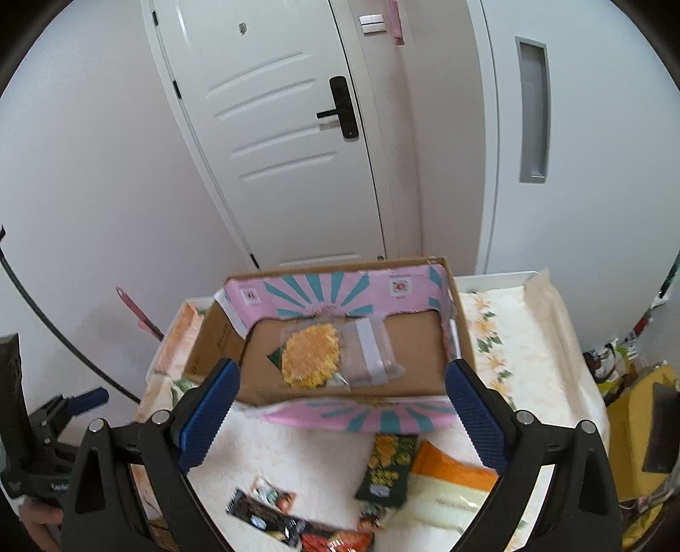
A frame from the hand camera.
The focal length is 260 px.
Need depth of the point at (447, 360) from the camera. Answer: The depth is 298 mm.
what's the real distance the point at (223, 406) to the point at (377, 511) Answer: approx 226 mm
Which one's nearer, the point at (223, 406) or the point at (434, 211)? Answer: That's the point at (223, 406).
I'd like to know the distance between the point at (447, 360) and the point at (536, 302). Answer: Looks like 167 mm.
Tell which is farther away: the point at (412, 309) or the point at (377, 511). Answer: The point at (412, 309) is further away.
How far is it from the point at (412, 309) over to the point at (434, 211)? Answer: It's about 507 mm.
